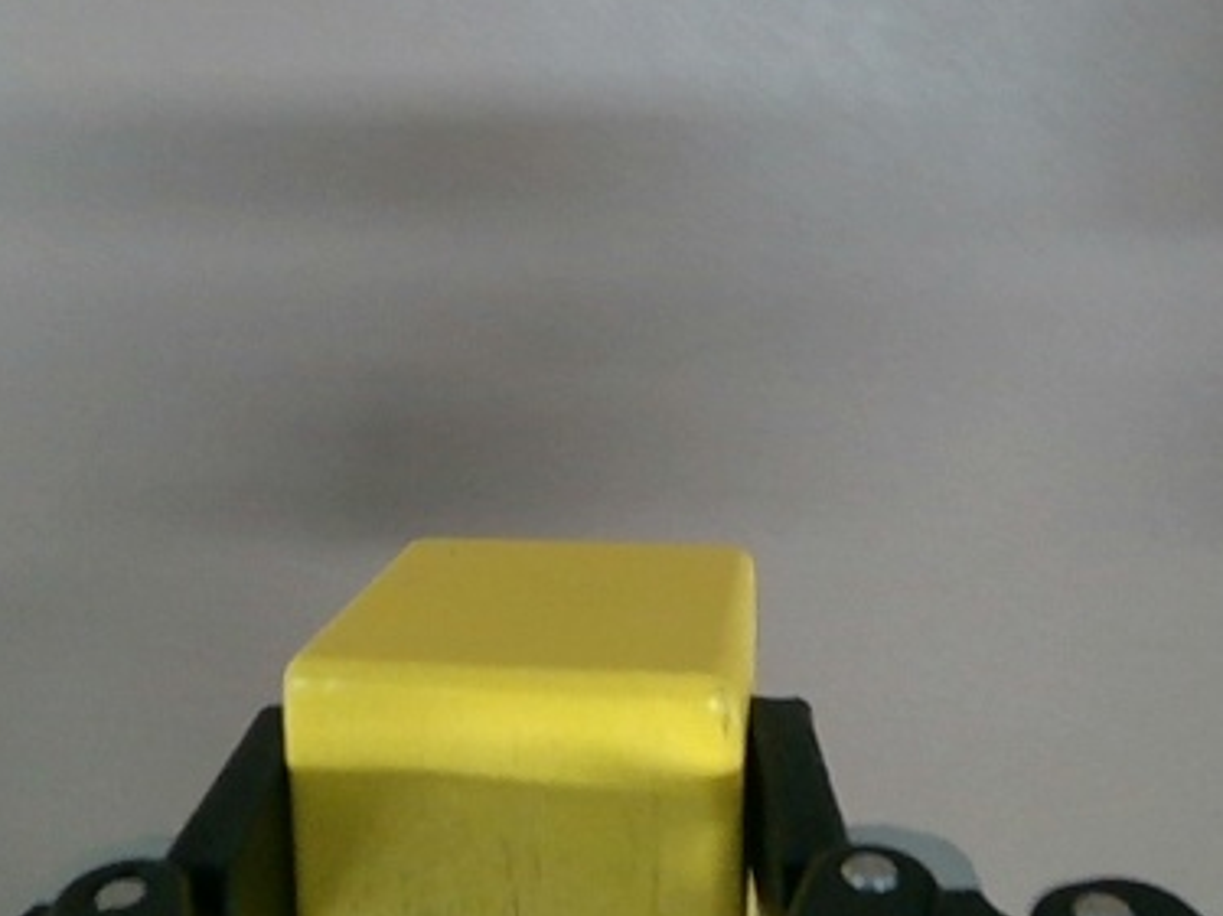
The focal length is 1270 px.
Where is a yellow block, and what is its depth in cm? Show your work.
Location: (516, 725)
Opposite edges: (295, 808), (741, 808)
Size in the image = 741 - 295 = 446 px
Real size ≈ 5.0 cm
Depth = focal length · real size / size in the image = 1270 · 5.0 / 446 = 14.2 cm
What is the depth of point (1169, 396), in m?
0.358
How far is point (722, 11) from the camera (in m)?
0.342
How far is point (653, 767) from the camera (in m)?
0.135
